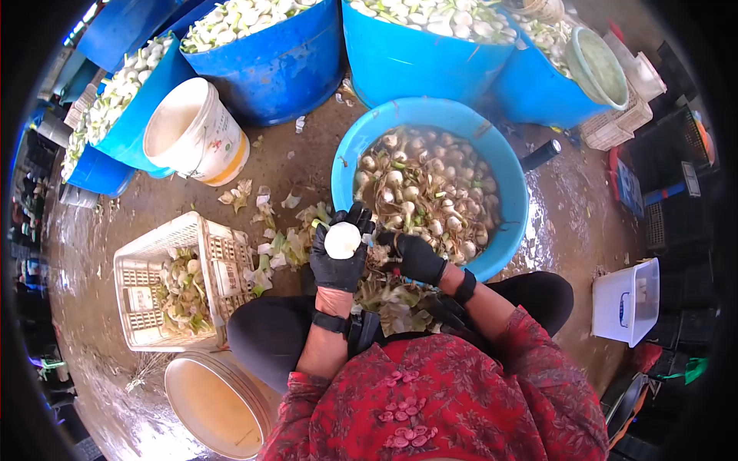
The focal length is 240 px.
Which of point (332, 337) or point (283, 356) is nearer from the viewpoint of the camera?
point (283, 356)

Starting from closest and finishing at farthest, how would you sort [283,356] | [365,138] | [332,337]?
[283,356] → [332,337] → [365,138]

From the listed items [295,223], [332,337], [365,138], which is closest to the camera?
[332,337]

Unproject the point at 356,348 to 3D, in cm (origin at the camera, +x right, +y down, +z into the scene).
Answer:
(-1.9, 16.7, 33.6)

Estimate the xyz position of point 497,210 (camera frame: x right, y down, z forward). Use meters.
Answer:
(0.394, -0.090, 0.650)

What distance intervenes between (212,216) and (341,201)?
22.19 inches

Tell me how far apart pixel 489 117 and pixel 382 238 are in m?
0.78

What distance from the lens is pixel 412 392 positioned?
0.21 m

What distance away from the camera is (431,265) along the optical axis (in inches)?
14.93

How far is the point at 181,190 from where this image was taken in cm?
78.2

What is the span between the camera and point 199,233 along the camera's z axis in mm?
464

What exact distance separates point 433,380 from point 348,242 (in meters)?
0.22

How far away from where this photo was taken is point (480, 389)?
0.19 meters

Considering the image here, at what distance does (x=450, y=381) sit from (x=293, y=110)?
0.91 meters

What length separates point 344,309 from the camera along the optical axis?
13.97 inches

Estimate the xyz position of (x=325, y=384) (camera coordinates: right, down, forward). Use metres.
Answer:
(-0.065, 0.213, 0.298)

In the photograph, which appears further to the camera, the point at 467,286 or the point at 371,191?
the point at 371,191

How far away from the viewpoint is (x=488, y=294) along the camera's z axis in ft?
1.11

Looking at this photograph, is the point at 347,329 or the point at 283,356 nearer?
the point at 283,356

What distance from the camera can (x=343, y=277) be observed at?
35.8 cm

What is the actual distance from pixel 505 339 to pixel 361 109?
2.861 ft

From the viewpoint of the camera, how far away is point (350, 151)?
0.61 metres

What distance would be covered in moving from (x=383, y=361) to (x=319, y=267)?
16.5cm
